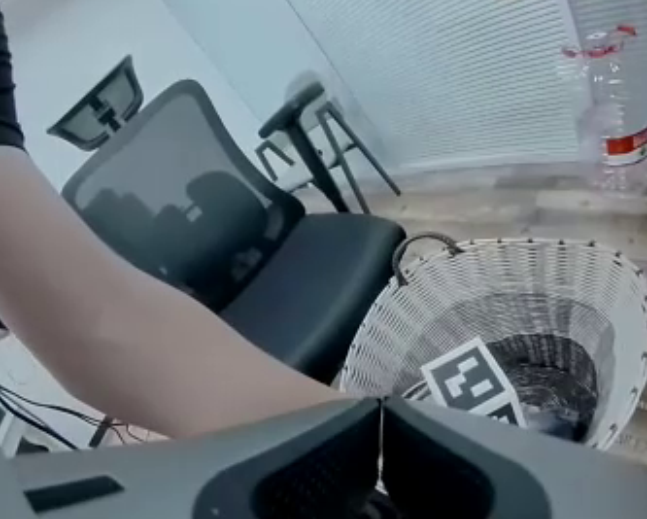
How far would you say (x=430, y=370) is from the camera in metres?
0.262

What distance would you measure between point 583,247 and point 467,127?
1015mm

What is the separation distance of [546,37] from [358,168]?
1.226 m

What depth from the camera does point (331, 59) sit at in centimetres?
128.3

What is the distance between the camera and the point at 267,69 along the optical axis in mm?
1604

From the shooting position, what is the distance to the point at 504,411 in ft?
0.669

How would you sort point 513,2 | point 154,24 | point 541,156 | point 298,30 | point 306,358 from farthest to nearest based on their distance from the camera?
1. point 154,24
2. point 298,30
3. point 541,156
4. point 513,2
5. point 306,358

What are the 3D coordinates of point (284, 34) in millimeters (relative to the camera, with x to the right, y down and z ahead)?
(-246, -1152, 1320)

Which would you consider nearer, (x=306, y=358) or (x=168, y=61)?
(x=306, y=358)

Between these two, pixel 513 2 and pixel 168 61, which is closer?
pixel 513 2

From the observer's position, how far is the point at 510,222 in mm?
922

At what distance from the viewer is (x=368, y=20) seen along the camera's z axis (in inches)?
39.46

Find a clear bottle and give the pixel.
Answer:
(607, 113)

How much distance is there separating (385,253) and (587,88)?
769 mm

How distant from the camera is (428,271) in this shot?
45.9 cm

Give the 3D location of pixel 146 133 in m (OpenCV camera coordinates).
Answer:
(-0.512, -0.349, 0.767)

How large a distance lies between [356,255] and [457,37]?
0.935m

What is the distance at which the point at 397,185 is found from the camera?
1636 mm
